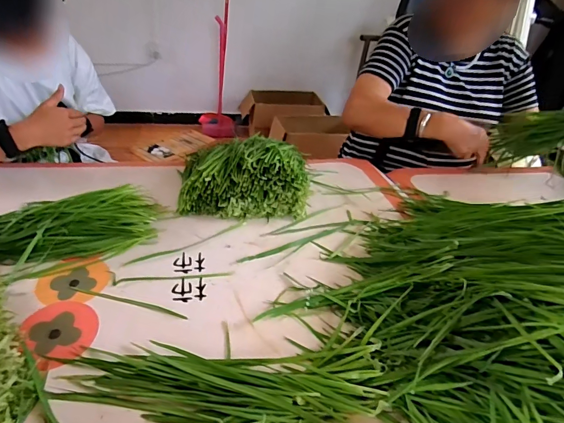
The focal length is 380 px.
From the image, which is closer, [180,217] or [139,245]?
[139,245]

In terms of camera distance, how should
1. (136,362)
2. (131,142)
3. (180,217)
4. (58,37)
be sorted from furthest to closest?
(131,142) > (58,37) > (180,217) > (136,362)

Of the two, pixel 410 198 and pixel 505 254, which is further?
pixel 410 198

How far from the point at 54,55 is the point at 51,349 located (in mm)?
779

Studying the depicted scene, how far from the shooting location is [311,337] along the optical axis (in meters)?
0.48

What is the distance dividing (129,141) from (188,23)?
885 mm

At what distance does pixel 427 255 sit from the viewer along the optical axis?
545 millimetres

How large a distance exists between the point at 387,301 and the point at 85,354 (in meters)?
0.37

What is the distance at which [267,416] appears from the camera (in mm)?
387

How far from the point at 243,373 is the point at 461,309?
24.5 cm

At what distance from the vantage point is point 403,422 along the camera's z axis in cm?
40.5

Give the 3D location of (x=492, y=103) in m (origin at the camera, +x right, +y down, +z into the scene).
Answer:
(0.533, -0.276, 1.029)

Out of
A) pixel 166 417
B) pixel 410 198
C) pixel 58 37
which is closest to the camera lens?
pixel 166 417

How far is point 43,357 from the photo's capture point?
0.41m

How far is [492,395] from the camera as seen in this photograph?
0.38 metres

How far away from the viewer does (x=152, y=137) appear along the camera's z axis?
2.47m

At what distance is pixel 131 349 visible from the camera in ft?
1.41

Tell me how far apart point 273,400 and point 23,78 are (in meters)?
0.88

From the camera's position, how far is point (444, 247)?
0.54 metres

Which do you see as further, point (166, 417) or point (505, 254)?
point (505, 254)

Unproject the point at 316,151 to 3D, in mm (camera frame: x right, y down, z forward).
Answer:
(187, -327, 2123)

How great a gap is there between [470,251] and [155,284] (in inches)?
16.79

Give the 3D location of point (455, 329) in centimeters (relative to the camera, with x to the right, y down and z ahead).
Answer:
(18.5, 12.7, 43.2)
